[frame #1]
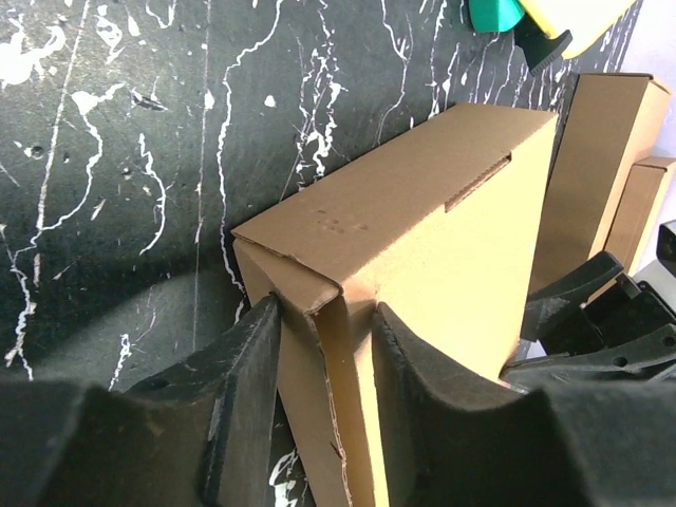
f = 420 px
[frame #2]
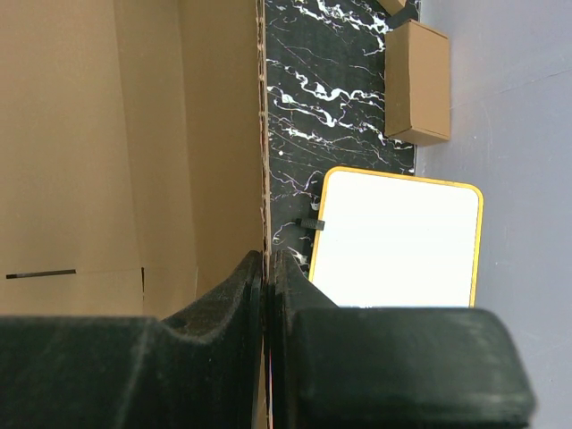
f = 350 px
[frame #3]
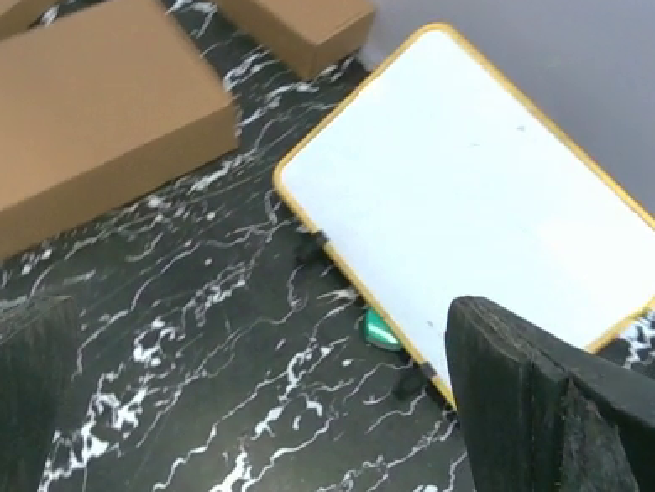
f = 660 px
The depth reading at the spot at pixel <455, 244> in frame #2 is 0.454 m.
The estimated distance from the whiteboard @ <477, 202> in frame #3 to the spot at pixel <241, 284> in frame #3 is 0.220 m.
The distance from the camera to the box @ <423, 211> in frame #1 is 0.158 m.
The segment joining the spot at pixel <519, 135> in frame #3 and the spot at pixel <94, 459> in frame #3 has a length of 0.431 m.
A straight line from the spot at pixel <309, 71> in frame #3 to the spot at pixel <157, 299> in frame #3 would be 0.299 m long.
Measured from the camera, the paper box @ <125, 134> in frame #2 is 0.313 m away.
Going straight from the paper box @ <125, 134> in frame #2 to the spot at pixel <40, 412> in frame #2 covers 0.324 m.
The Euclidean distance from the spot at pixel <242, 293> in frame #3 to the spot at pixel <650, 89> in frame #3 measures 0.386 m.
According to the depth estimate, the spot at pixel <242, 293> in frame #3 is 0.596 m from the camera.
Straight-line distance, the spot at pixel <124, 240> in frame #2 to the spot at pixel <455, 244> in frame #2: 0.393 m.
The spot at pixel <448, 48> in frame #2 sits 0.592 m from the camera.
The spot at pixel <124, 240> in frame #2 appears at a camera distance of 0.336 m.
